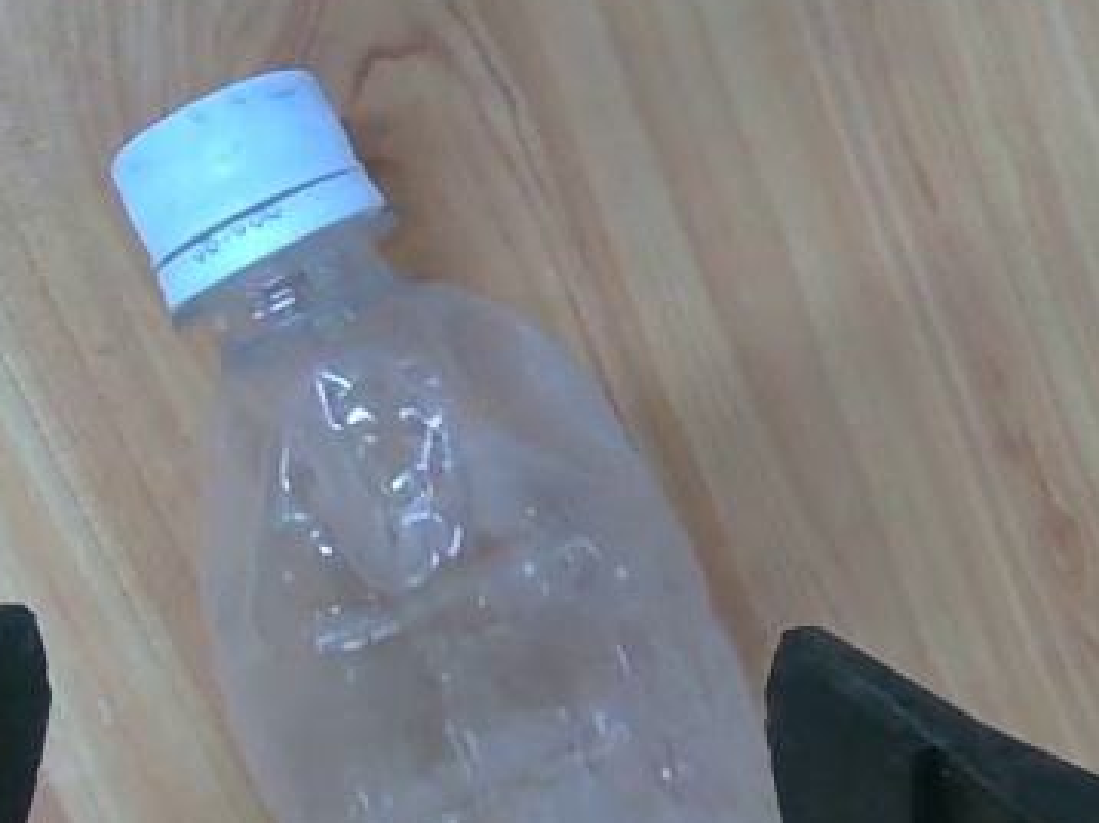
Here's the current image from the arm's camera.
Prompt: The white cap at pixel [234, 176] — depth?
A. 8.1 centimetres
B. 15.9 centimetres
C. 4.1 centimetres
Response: B.

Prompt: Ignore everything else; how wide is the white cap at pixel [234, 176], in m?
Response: 0.020 metres

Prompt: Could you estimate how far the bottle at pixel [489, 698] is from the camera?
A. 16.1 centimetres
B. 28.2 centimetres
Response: A.

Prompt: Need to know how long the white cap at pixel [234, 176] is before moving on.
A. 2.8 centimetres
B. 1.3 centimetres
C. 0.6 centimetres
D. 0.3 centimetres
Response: A.

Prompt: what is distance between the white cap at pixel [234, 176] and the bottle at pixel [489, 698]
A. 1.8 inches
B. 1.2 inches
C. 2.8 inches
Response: C.

